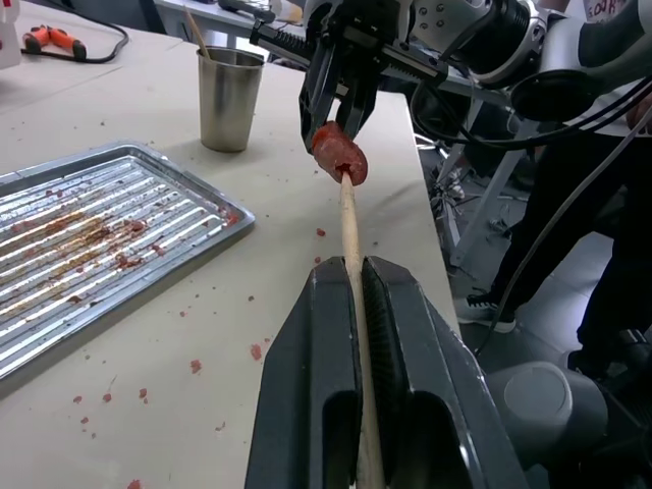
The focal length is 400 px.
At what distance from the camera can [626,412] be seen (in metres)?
0.360

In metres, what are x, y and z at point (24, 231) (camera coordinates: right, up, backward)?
(-0.182, 0.010, -0.241)

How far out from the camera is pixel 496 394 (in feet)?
1.290

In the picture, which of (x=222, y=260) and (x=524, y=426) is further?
(x=524, y=426)

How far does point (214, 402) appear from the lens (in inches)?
7.00

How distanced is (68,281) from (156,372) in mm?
80

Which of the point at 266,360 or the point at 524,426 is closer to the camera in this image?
the point at 266,360

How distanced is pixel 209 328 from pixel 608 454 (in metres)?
0.350

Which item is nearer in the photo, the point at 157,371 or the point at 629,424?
the point at 157,371

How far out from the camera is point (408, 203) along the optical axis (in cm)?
38.0

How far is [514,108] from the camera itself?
0.346 m

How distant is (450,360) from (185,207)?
26.8 centimetres

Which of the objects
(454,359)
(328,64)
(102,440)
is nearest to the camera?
(454,359)

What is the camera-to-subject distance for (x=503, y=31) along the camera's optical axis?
302 mm

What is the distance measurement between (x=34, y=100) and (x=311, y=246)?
0.347m

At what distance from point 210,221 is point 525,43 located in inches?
11.00

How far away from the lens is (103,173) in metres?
0.310

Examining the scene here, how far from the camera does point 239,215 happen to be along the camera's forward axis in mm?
300

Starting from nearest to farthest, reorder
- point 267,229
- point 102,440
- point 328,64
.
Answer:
point 102,440 → point 328,64 → point 267,229

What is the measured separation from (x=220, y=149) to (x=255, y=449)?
384mm

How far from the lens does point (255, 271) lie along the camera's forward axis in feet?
0.839

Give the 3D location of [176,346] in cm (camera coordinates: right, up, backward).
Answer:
(-7.3, -4.9, -19.9)

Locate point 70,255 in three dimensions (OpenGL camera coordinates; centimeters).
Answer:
(-14.9, -0.4, -23.3)
